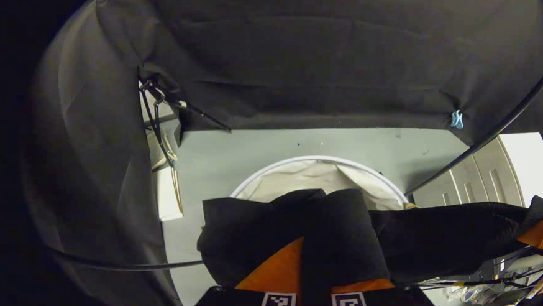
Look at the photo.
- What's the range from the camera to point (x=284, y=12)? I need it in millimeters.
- Point (x=284, y=12) sits about 435 millimeters away.
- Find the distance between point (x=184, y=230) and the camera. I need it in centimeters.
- Its depth is about 71.8 centimeters.
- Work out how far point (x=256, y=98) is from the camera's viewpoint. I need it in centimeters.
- About 75.9 centimeters from the camera.
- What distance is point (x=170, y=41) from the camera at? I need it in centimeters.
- Maybe 51.1 centimeters.
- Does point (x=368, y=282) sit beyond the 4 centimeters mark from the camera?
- yes
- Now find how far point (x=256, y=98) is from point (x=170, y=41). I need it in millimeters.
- 431 millimeters
